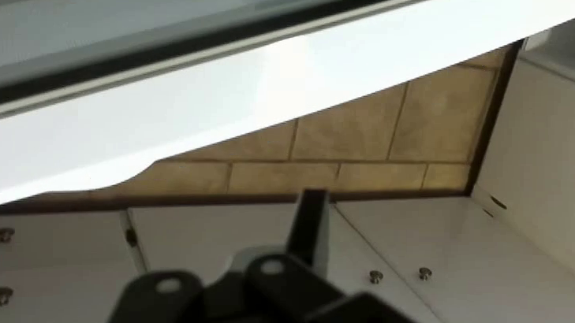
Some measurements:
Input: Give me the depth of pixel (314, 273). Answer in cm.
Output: 11.3 centimeters.
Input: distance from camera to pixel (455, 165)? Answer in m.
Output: 1.711 meters.
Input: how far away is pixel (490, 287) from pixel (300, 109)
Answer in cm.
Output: 117.2 centimeters.
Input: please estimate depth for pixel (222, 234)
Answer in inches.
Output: 52.0 inches.
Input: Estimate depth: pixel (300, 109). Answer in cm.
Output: 25.1 centimeters.
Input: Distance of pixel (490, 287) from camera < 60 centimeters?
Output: No.
